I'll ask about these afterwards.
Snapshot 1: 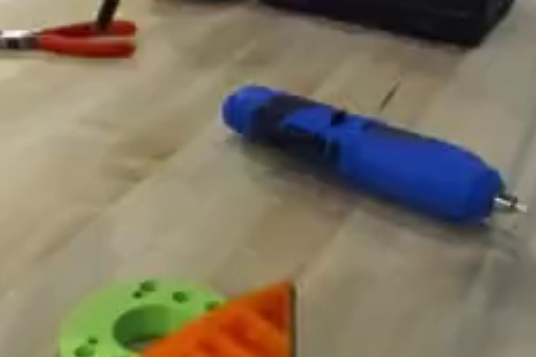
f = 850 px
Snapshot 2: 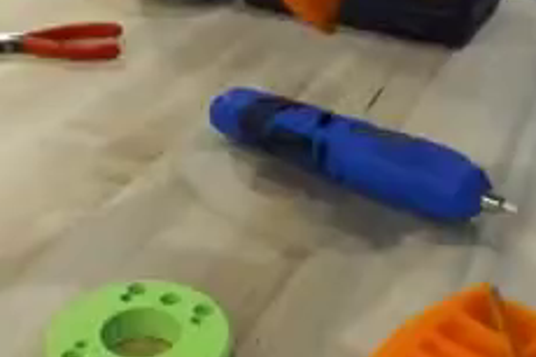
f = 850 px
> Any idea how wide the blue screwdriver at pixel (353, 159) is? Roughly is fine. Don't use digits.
forty-six millimetres
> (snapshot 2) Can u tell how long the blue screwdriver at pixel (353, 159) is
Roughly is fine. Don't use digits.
two hundred thirteen millimetres
